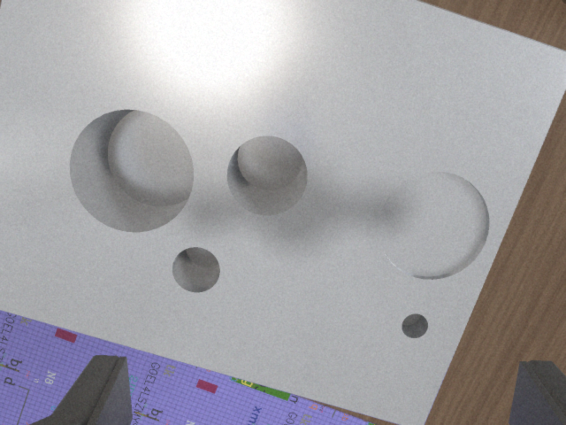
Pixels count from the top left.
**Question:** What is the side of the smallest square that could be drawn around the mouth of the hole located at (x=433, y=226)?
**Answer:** About 4.3 cm.

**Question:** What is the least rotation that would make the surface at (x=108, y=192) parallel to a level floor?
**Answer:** About 90 deg.

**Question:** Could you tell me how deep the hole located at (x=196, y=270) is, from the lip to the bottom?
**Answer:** About 3.1 cm.

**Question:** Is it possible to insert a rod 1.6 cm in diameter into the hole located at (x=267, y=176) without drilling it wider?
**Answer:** Yes.

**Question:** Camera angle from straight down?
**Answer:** About 13 deg.

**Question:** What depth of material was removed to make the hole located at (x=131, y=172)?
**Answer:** About 4.6 cm.

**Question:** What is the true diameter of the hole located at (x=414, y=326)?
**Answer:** About 1.1 cm.

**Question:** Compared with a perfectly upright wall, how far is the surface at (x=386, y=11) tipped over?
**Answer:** About 90 deg.

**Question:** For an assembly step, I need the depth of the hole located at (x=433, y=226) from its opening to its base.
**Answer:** About 0.3 cm.

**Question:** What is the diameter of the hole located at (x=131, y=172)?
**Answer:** About 4.6 cm.

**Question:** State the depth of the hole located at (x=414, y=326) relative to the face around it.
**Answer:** About 1.3 cm.

